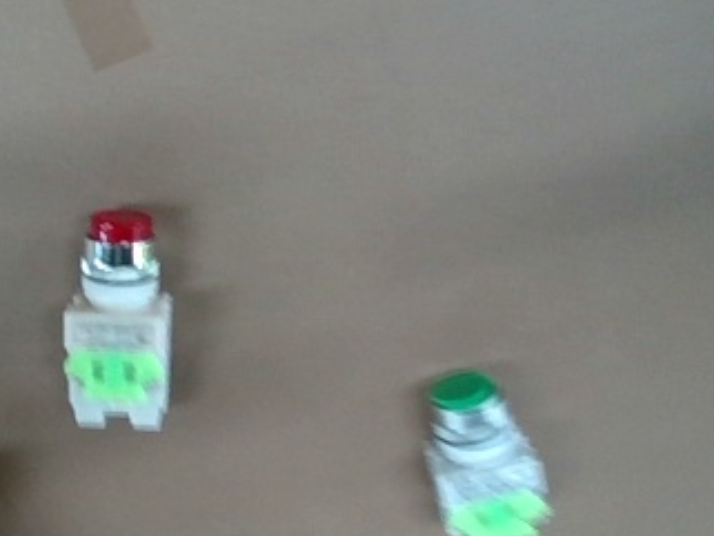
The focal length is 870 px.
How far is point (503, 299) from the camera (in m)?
0.337
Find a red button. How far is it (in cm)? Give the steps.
Pixel: (116, 227)
Opposite edges: (90, 226), (152, 226)
Apparent size = 152 - 90 = 62 px
Actual size: about 2.3 cm
Depth = focal length * actual size / apparent size = 870 * 2.3 / 62 = 32.3 cm
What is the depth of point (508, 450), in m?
0.328
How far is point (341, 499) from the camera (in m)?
0.361
